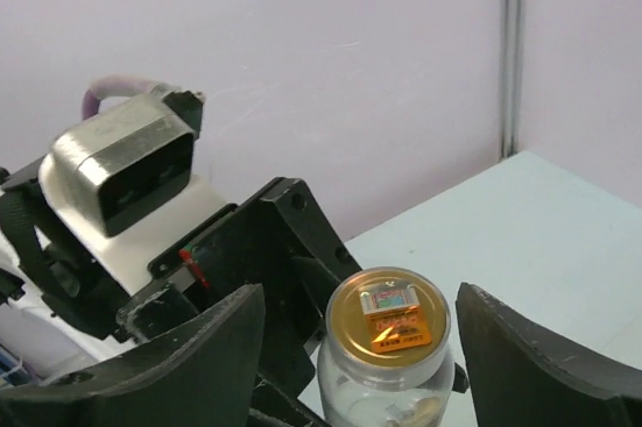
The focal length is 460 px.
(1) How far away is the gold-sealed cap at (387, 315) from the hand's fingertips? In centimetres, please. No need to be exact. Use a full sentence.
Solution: The gap between the jaw tips and the gold-sealed cap at (387, 315) is about 1 cm.
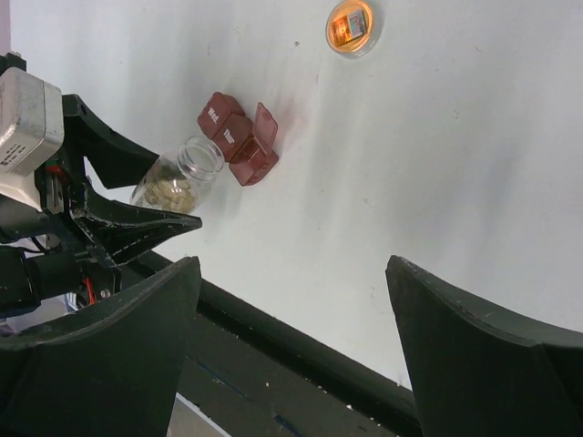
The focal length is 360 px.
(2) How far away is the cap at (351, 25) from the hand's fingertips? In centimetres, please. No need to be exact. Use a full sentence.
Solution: The gap between the jaw tips and the cap at (351, 25) is about 19 cm.
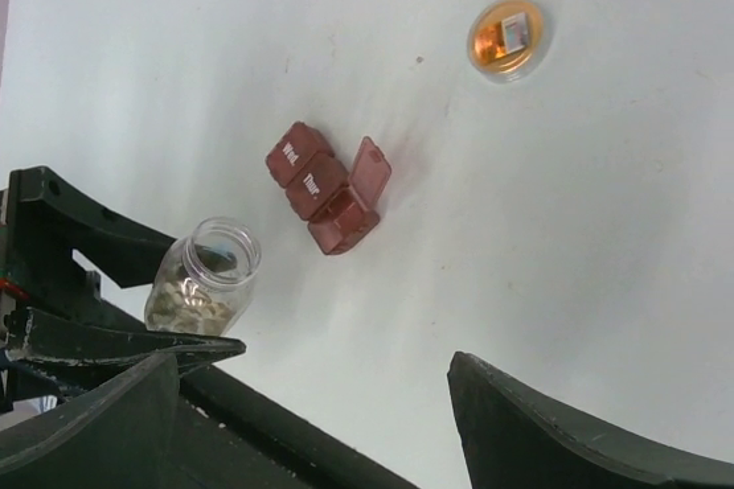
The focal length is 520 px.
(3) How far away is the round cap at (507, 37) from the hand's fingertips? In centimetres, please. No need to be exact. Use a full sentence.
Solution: The gap between the jaw tips and the round cap at (507, 37) is about 21 cm.
